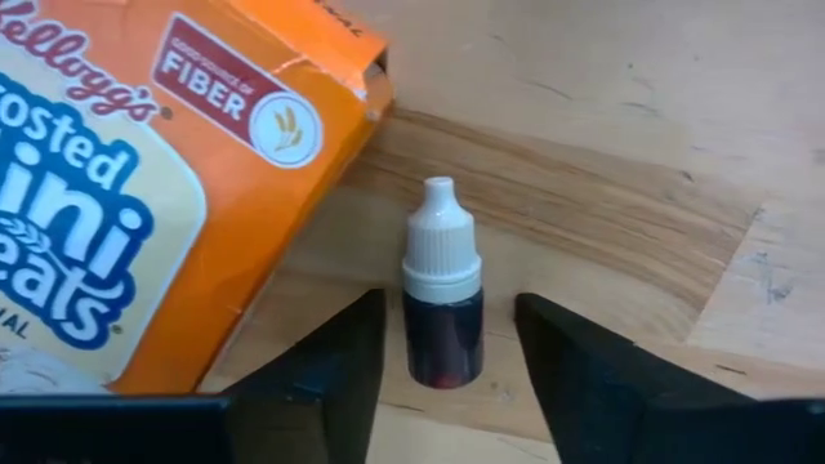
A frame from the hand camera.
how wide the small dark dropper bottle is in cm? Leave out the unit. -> 1.6
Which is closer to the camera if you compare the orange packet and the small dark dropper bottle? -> orange packet
